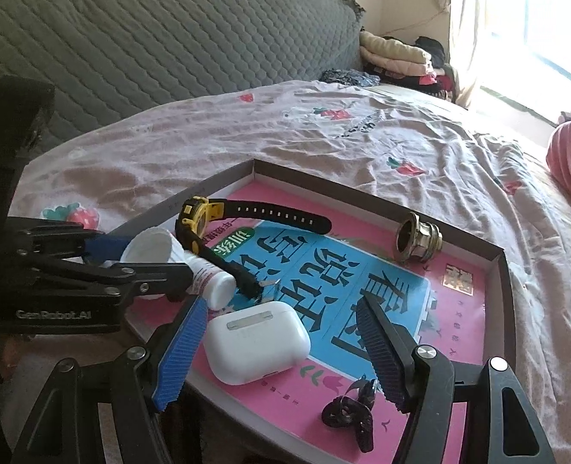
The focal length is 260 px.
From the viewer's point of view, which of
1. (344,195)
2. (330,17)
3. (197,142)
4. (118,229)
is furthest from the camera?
(330,17)

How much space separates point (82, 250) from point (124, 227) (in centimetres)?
5.2

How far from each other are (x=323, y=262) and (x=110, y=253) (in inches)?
6.63

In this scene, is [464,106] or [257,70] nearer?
[257,70]

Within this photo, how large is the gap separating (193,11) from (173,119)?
44.0 cm

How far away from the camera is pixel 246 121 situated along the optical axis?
51.0cm

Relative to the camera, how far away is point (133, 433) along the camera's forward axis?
4.1 cm

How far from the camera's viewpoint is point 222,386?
0.428 feet

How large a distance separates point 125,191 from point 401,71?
177.1cm

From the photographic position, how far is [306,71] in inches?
42.96

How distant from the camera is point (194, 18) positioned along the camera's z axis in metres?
0.583

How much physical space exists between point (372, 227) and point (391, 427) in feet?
0.622

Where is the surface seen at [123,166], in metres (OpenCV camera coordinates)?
(-0.229, -0.093, 0.316)

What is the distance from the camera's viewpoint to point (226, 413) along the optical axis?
94 mm

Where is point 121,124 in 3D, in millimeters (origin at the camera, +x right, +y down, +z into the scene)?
(-382, -250, 494)

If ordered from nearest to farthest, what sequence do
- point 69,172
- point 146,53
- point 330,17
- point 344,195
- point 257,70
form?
point 344,195
point 69,172
point 146,53
point 257,70
point 330,17

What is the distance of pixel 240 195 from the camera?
0.965 feet

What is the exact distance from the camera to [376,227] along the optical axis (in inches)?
10.11

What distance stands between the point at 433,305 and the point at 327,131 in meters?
0.396

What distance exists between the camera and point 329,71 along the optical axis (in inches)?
47.05

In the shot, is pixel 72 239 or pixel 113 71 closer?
pixel 72 239

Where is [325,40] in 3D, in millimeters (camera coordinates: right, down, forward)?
(210, -996, 1111)

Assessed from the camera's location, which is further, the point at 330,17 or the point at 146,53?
the point at 330,17
